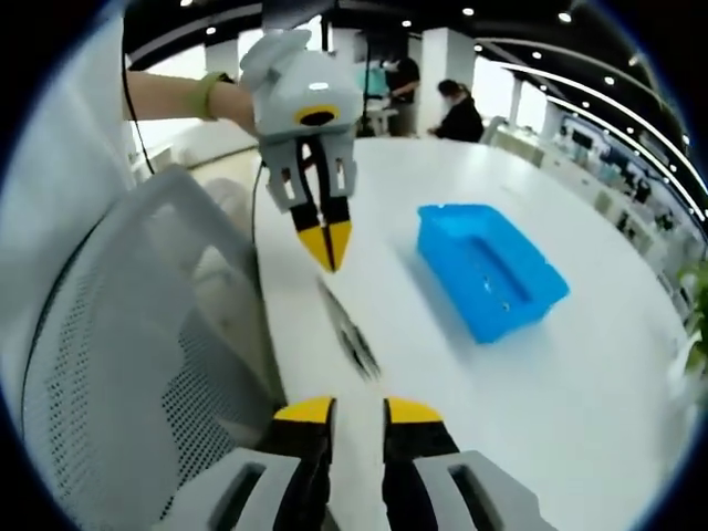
| the tweezers @ column 352, row 333 camera depth | 20.7 cm |
| d(the point at column 371, row 337, the tweezers @ column 352, row 333) | 1.7 cm |
| the point at column 371, row 337 z distance from camera | 20.4 cm |
| extra camera distance the point at column 405, row 354 compared to the point at column 356, row 481 | 7.2 cm |
| depth excess of the point at column 507, row 428 over the point at column 177, row 382 | 2.5 cm |
| farther target (the point at column 407, row 147, the point at column 486, row 141) | the point at column 486, row 141 |
| the point at column 407, row 147–the point at column 356, row 481 distance | 80.1 cm |
